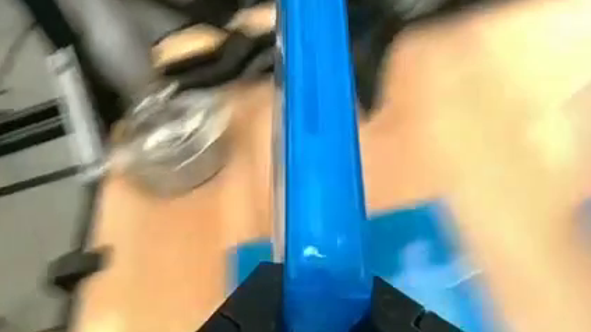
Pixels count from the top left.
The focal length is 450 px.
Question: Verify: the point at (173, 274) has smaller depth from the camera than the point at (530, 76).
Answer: yes

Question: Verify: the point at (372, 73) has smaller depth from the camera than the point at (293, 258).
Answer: no

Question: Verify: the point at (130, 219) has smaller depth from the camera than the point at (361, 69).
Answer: no

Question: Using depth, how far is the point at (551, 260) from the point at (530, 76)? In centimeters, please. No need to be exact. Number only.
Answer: 21

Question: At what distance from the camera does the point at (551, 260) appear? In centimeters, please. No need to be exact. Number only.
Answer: 32

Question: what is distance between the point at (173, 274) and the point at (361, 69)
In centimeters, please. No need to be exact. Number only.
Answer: 23

